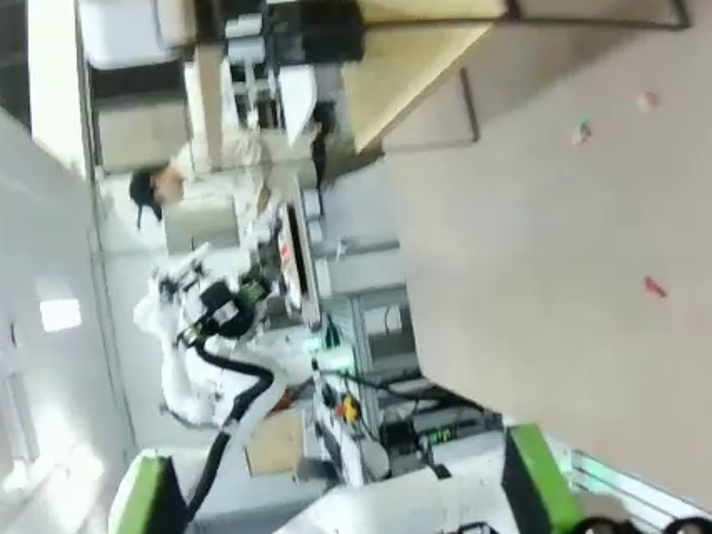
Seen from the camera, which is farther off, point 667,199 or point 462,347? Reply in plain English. Farther: point 462,347
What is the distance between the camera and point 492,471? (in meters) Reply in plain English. Estimated at 0.94 m.
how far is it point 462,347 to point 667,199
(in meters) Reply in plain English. Around 0.53 m.
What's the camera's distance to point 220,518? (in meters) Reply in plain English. Roughly 6.13 m.
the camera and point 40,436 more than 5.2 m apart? No.
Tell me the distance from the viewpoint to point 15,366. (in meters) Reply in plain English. About 3.43 m from the camera.
